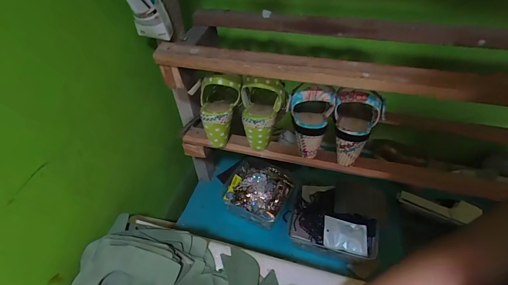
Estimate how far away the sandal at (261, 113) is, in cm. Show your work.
Endpoints: (267, 78), (258, 151)
True size: about 13.7 cm
Size in pixels = sqrt((267 - 258)^2 + (151 - 78)^2) = 74 px
Focal length: about 280 px
Depth = focal length * true size / size in pixels = 280 * 13.7 / 74 = 51.8 cm
